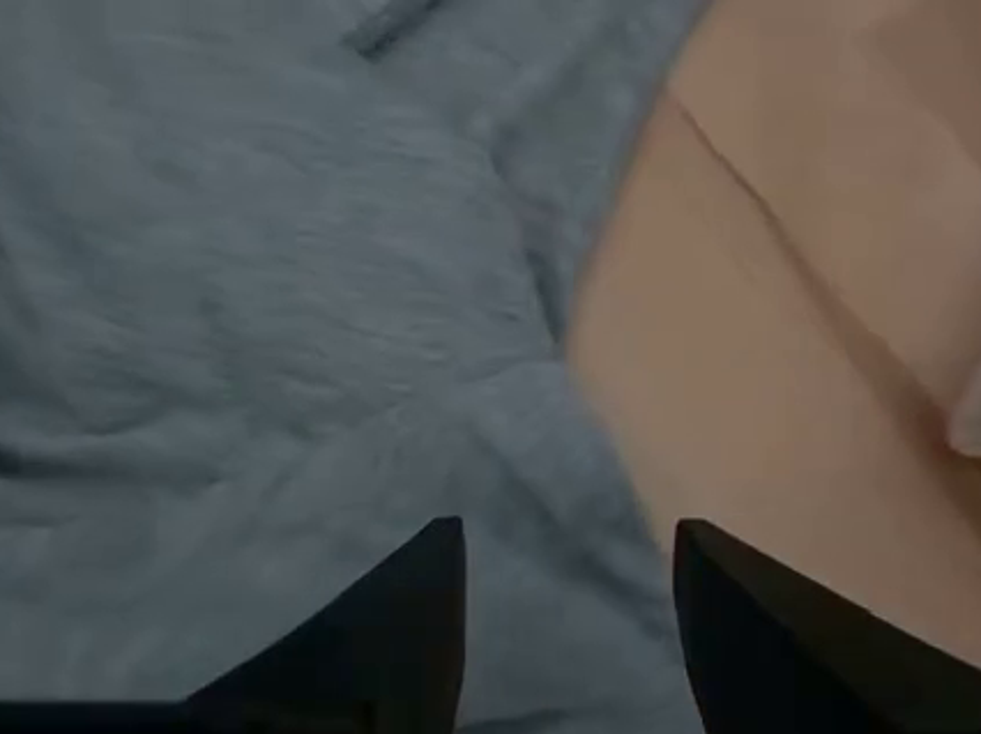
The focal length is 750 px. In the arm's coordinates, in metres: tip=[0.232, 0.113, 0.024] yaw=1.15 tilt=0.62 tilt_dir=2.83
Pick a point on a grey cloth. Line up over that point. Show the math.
Grey cloth: at (180, 233)
Where the gripper would land: (569, 562)
Gap right in the image ≈ -0.090 m
Gap up in the image ≈ 0.076 m
Image right, in the arm's axes = (cos(yaw), sin(yaw)) = (cos(1.15), sin(1.15)) = (0.408, 0.913)
Image up, in the arm's axes = (-sin(yaw), cos(yaw)) = (-0.913, 0.408)
Move = gap right × image right + gap up × image up = -0.090 × (0.408, 0.913) + 0.076 × (-0.913, 0.408) = (-0.106, -0.051) m
Target = tip + move = (0.232, 0.113) + (-0.106, -0.051) = (0.126, 0.062) m
Length of the move = √((-0.106)² + (-0.051)²) = 0.118 m
Already lined up (within 0.02 m)? 0.118 ≥ 0.02, so no
